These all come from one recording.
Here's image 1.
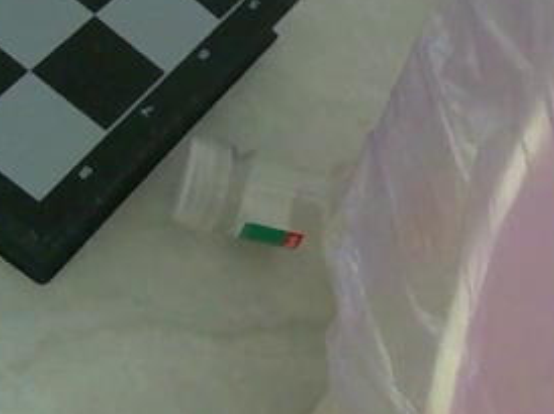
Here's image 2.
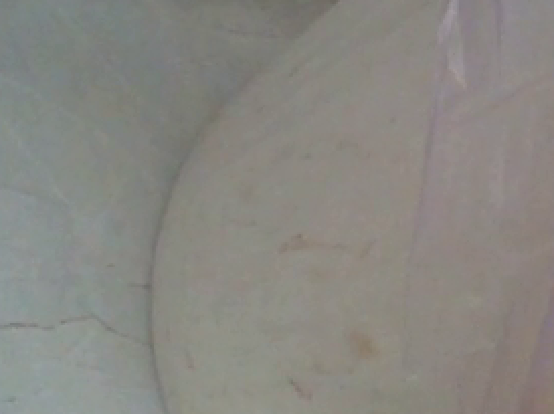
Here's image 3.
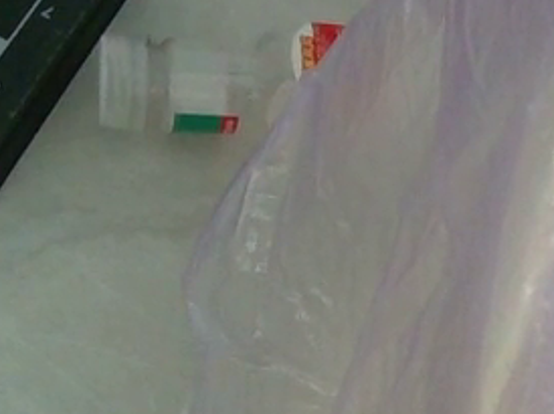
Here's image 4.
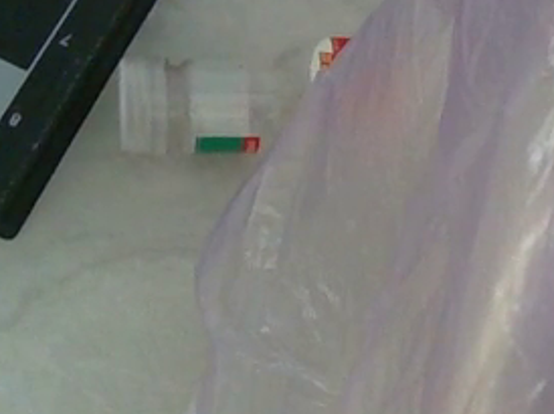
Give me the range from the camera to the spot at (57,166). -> 36.7 cm.
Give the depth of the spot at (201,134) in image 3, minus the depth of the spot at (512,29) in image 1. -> 28.5 cm.
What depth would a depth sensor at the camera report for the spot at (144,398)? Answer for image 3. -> 35.1 cm.
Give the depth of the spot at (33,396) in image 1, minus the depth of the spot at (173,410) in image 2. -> 8.9 cm.
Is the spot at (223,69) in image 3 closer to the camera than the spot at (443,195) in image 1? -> No.
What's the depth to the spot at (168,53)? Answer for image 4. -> 39.1 cm.
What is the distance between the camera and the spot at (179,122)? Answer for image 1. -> 36.5 cm.
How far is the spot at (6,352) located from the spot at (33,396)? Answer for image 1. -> 2.2 cm.
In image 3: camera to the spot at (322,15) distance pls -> 41.9 cm.
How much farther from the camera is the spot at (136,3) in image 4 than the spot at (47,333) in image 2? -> 10.6 cm.
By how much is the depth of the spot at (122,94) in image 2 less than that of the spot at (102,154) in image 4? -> 9.4 cm.
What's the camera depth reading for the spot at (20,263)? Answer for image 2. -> 25.9 cm.
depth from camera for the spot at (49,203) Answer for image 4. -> 36.6 cm.
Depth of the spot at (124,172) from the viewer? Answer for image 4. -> 37.4 cm.
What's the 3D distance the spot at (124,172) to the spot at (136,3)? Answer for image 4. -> 7.6 cm.
